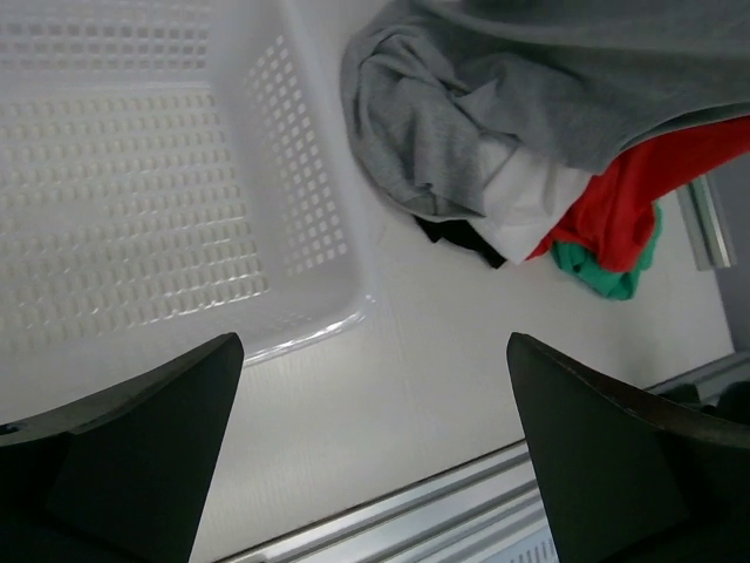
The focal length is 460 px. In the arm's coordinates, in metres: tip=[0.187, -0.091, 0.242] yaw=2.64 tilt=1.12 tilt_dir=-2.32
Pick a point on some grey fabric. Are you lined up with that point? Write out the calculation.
Grey fabric: at (574, 79)
Going straight down, the gripper lands at: (268, 355)
Error right in the image: about 0.247 m
Error up in the image: about 0.238 m
Image right, in the arm's axes = (cos(yaw), sin(yaw)) = (cos(2.64), sin(2.64)) = (-0.877, 0.481)
Image up, in the arm's axes = (-sin(yaw), cos(yaw)) = (-0.481, -0.877)
Move = error right * image right + error up * image up = 0.247 * (-0.877, 0.481) + 0.238 * (-0.481, -0.877) = (-0.331, -0.090) m
New position = tip + move = (0.187, -0.091) + (-0.331, -0.090) = (-0.144, -0.181) m
Distance to move = sqrt((-0.331)^2 + (-0.090)^2) = 0.343 m
Lined up (within 0.02 m)? 0.343 >= 0.02, so no
